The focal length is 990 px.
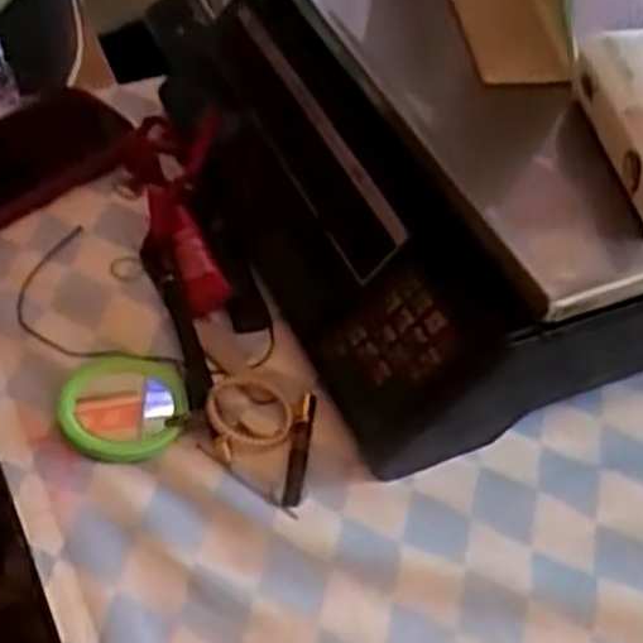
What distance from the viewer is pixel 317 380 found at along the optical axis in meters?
0.552

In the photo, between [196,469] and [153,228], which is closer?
[196,469]

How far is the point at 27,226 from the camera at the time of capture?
64.4 centimetres

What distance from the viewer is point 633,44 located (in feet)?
1.706

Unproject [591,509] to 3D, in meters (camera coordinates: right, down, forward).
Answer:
(0.141, 0.098, 0.505)

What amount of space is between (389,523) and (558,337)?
125 millimetres

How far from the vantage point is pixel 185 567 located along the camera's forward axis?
0.472 metres

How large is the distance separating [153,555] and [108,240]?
241 mm

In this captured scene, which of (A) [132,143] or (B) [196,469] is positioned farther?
(A) [132,143]

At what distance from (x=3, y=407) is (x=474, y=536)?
0.864ft

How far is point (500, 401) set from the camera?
1.649 ft

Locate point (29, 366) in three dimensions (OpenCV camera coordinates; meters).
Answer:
(-0.163, 0.026, 0.558)

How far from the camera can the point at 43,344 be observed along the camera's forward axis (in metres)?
0.571

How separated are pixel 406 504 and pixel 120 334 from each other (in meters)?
0.198

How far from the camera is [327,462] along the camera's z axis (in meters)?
0.522

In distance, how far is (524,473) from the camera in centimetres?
51.5

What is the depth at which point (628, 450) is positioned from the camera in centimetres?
53.3

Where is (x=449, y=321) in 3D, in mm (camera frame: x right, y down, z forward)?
(65, 0, 504)

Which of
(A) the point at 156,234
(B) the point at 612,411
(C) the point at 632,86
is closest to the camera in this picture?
(C) the point at 632,86

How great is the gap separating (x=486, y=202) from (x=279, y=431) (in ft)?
0.698

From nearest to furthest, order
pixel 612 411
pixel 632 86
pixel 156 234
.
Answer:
pixel 632 86 < pixel 612 411 < pixel 156 234

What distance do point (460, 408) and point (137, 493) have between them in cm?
17.0

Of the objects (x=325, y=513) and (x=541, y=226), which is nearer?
(x=325, y=513)
